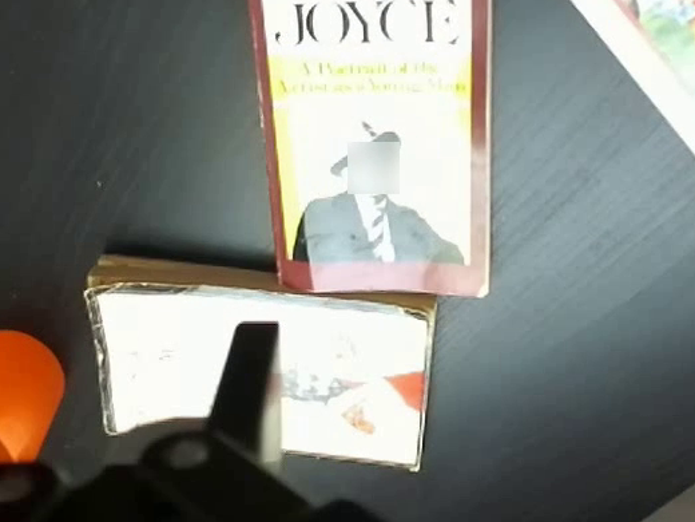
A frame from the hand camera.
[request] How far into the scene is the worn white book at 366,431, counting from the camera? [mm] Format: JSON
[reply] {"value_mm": 528}
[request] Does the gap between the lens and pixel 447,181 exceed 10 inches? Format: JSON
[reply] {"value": true}
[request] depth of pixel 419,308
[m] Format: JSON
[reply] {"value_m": 0.493}
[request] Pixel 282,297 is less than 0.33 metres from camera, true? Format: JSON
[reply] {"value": false}
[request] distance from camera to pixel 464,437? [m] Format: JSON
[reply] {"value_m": 0.541}
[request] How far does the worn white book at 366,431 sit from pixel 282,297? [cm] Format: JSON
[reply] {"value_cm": 9.1}
